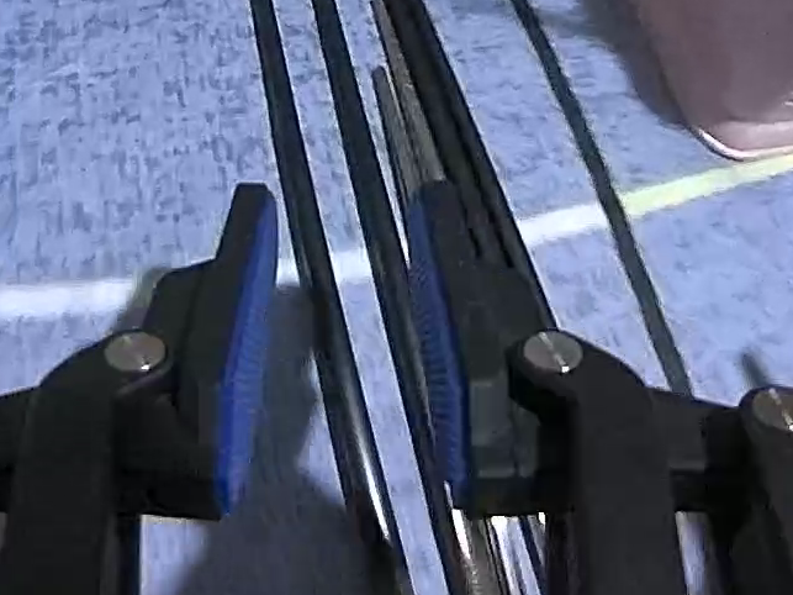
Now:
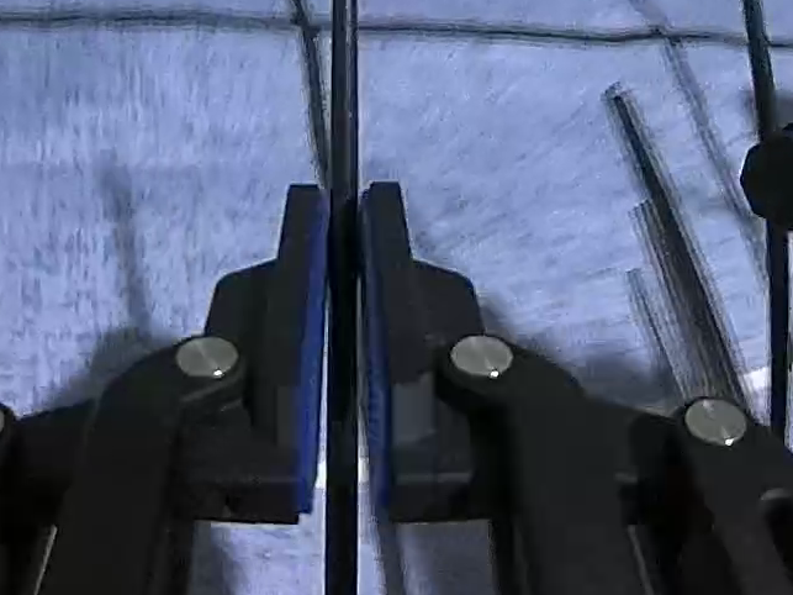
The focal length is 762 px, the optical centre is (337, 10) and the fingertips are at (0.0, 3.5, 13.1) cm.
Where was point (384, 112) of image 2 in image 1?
out of view
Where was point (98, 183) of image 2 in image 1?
out of view
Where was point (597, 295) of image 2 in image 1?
[294, 104]
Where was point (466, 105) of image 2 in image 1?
out of view
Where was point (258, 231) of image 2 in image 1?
out of view
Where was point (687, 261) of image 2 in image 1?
[437, 66]
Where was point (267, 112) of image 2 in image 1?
out of view
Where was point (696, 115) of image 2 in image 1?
out of view
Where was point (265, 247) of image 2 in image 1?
out of view
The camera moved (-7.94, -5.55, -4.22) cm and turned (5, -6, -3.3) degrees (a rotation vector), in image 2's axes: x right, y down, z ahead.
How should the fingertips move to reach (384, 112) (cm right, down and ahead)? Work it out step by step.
Match in image 1: out of view, so can't triangulate
Depth ≈ 26.2 cm
Right of the camera = (x - centre x) × depth / focal length = (384 - 337) × 26.2 / 762 = 1.6 cm
Down from the camera = (y - centre y) × depth / focal length = (112 - 10) × 26.2 / 762 = 3.5 cm
Offset = (right, down, depth) - fingertips = (1.6, 3.5, 26.2) - (0.0, 3.5, 13.1) = (1.6, 0.0, 13.1) cm
Between the fingers? no
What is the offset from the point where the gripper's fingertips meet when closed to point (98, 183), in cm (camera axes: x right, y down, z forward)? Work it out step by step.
Match in image 1: out of view, so can't triangulate
Depth ≈ 21.7 cm
Right of the camera ≈ -7.2 cm
Down from the camera ≈ 5.2 cm
Offset = (right, down, depth) - fingertips = (-7.2, 5.2, 21.7) - (0.0, 3.5, 13.1) = (-7.2, 1.7, 8.6) cm
Between the fingers? no
